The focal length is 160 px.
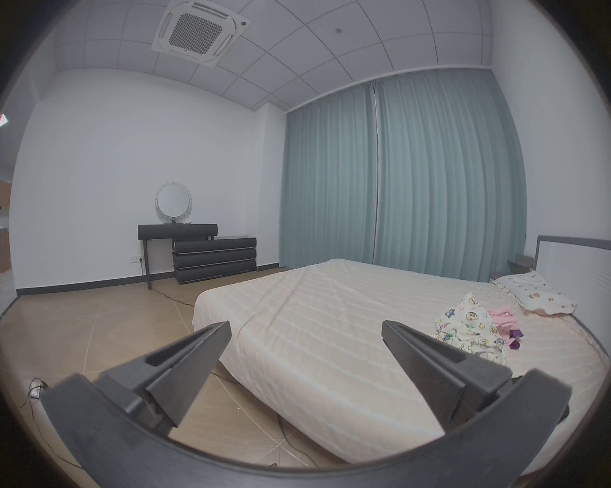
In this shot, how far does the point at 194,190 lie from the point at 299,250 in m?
1.801

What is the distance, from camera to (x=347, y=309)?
27.43 inches

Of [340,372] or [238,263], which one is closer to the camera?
[340,372]

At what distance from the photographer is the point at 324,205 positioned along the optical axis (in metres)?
2.258

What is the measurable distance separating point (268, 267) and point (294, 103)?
2.892 m

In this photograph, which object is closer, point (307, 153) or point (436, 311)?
point (436, 311)

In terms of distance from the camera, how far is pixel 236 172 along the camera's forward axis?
2.440 metres

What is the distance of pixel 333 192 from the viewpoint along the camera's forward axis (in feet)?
7.062

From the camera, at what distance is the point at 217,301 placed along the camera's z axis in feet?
2.229

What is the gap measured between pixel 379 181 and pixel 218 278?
7.885 ft

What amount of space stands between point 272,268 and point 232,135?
91.75 inches

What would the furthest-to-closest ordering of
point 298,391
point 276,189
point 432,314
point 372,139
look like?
point 276,189 > point 372,139 > point 432,314 > point 298,391

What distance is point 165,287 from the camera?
5.180ft

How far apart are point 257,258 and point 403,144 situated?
2550 millimetres

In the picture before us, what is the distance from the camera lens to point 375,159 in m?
1.761

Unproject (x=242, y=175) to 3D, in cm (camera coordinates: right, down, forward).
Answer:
(-102.8, -114.2, 253.1)

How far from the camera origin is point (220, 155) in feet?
7.201

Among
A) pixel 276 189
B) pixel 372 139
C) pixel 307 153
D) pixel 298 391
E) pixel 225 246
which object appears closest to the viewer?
pixel 298 391

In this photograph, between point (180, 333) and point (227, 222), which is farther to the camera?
point (227, 222)

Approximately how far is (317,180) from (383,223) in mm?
1120

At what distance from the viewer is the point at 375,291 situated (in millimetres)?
890

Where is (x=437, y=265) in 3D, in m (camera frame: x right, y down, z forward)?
(1.388, 0.221, 1.427)

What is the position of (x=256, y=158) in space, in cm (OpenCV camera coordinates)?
(-78.8, -139.9, 246.1)
